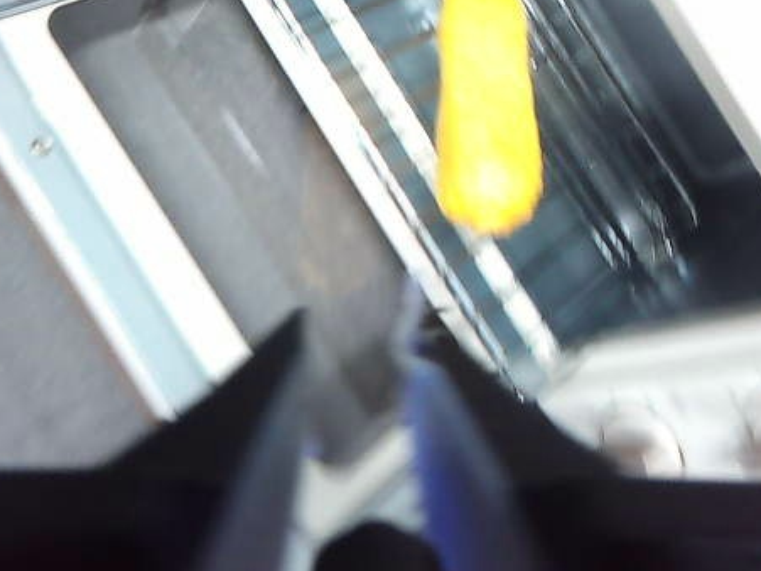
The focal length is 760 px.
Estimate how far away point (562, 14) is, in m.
0.471
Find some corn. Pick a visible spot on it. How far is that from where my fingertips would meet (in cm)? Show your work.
Where the fingertips would meet: at (363, 326), depth ≈ 13.4 cm
Corn: at (490, 100), depth ≈ 30.2 cm
Forward = object depth - fingertip depth = 30.2 - 13.4 = 16.8 cm
Right of the fingertips ≈ 5.0 cm
Down from the fingertips ≈ -5.8 cm
Distance = sqrt(forward^2 + right^2 + down^2) = sqrt(16.8^2 + 5.0^2 + (-5.8)^2) = 18.5 cm
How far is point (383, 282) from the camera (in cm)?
38.9
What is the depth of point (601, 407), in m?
0.345
